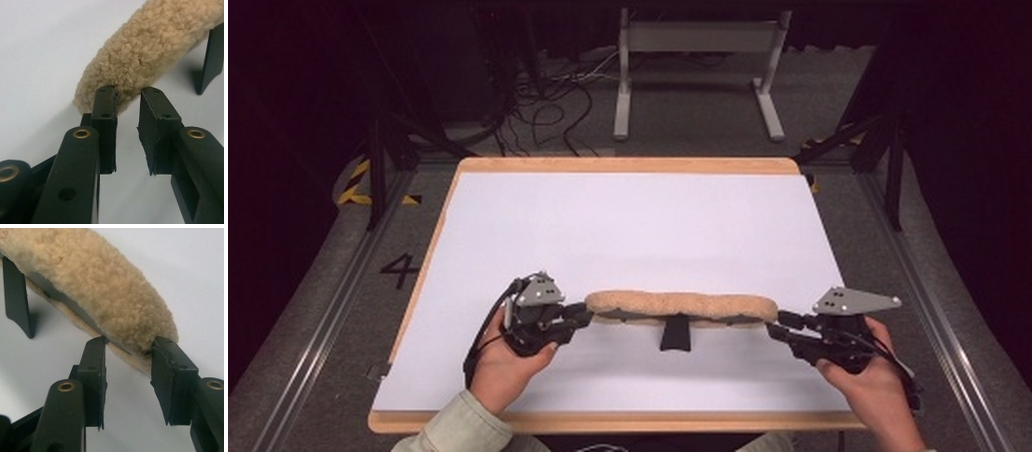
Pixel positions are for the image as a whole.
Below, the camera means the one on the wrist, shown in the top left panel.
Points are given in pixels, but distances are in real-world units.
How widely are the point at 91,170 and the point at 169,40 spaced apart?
3.20 inches

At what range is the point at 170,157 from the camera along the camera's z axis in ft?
0.281

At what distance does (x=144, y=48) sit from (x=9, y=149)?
13.4 centimetres

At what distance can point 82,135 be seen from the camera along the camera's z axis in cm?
8.0

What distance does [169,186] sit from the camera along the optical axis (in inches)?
6.53

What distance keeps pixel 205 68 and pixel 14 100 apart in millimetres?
189

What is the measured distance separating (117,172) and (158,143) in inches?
3.62

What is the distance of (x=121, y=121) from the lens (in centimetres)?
19.2

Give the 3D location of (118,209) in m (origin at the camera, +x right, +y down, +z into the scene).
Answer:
(0.005, 0.074, 0.153)

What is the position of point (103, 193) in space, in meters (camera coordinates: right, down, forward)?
(-0.007, 0.064, 0.158)

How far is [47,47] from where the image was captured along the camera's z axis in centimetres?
23.1

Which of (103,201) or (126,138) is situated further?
(126,138)

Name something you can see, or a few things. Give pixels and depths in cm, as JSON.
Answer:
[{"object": "stand", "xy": [213, 56], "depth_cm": 20.7}]

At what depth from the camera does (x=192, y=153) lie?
2.62 inches

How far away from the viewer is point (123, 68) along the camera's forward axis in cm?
11.7

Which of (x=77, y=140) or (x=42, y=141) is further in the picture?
(x=42, y=141)

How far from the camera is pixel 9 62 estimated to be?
0.214 m

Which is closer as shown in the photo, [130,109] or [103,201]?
[103,201]
